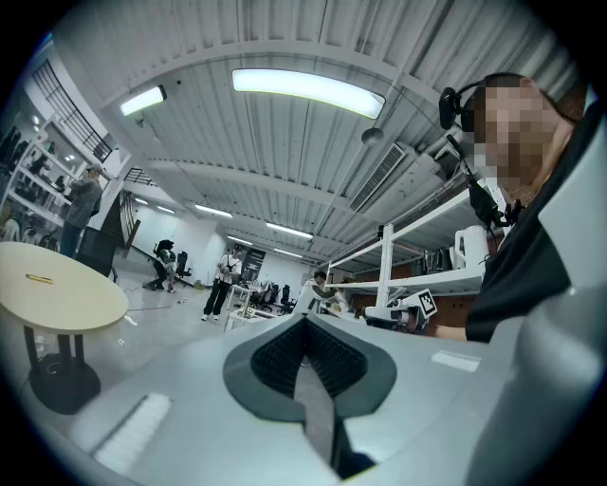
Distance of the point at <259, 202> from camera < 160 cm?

no

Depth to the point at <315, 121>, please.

approx. 131 cm

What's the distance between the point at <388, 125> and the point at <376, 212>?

approx. 122 cm

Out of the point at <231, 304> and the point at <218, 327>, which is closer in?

the point at <218, 327>

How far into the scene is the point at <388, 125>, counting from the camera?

approx. 111 cm

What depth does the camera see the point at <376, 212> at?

approx. 204 cm

